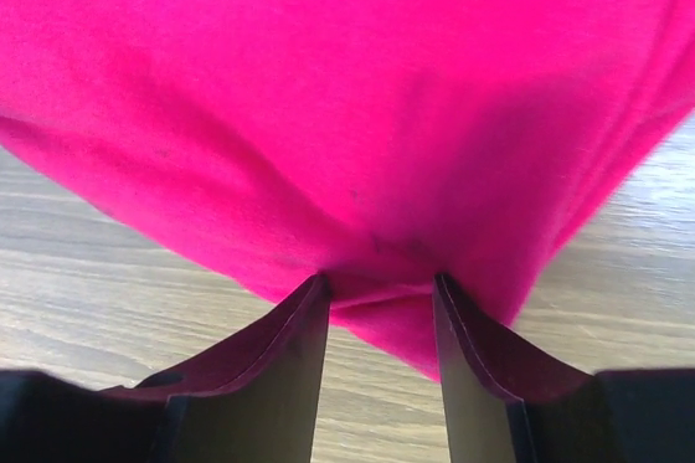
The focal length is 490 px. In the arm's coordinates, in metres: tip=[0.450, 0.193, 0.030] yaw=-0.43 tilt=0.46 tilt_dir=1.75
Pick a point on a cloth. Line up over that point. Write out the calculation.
Cloth: at (379, 104)
Spot straight below the gripper: (381, 284)
Error right in the image ≈ 0.000 m
Error up in the image ≈ 0.055 m
Image right, in the arm's axes = (cos(yaw), sin(yaw)) = (cos(-0.43), sin(-0.43)) = (0.909, -0.417)
Image up, in the arm's axes = (-sin(yaw), cos(yaw)) = (0.417, 0.909)
Move = error right * image right + error up * image up = 0.000 * (0.909, -0.417) + 0.055 * (0.417, 0.909) = (0.023, 0.050) m
Target = tip + move = (0.450, 0.193) + (0.023, 0.050) = (0.473, 0.243) m
Length of the move = sqrt(0.023^2 + 0.050^2) = 0.055 m
Already lined up (within 0.02 m)? 0.055 >= 0.02, so no
